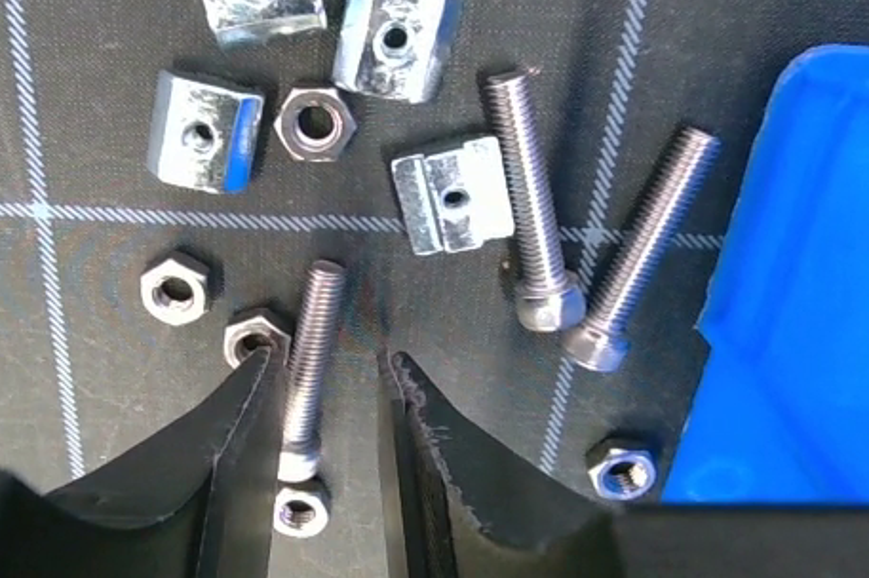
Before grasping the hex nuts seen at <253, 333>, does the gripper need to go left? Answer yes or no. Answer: yes
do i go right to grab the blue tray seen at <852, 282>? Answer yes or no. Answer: yes
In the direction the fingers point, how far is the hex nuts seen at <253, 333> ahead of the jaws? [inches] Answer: 0.3
